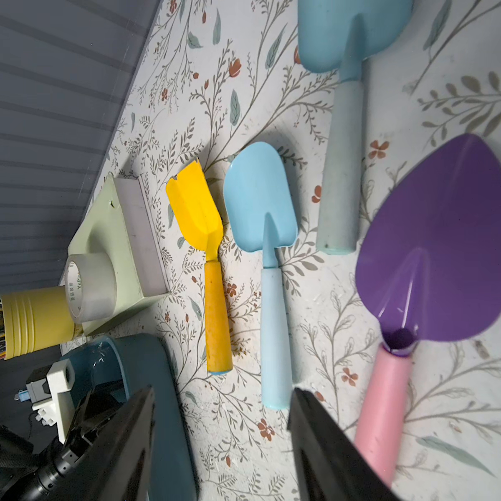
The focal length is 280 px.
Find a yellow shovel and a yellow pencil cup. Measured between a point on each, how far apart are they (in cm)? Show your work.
Yellow shovel: pixel (196, 214), depth ~ 31.2 cm
Yellow pencil cup: pixel (38, 322), depth ~ 51.2 cm
Gap in the image plane ~ 34.9 cm
Depth gap = 51.2 - 31.2 = 20.0 cm
Total distance = sqrt(gap in the image plane**2 + depth gap**2) = sqrt(34.9**2 + 20.0**2) = 40.2 cm
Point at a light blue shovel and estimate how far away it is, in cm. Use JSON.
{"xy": [257, 199], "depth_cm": 24.6}
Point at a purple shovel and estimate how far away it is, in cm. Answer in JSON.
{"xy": [439, 253], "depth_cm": 14.2}
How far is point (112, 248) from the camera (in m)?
0.413
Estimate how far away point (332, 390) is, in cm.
21.4
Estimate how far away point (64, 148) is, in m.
0.527
